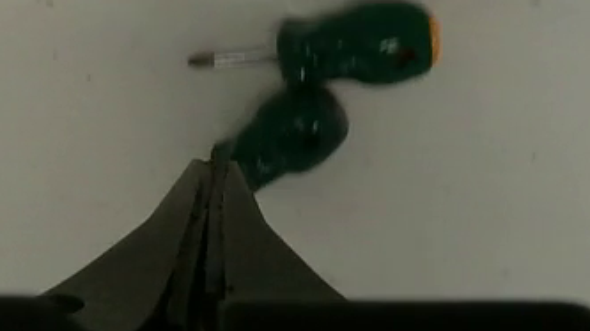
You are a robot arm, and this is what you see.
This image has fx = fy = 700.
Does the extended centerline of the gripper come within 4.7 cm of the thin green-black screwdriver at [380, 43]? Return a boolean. False
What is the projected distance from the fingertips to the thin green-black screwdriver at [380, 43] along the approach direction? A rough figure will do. About 4 in
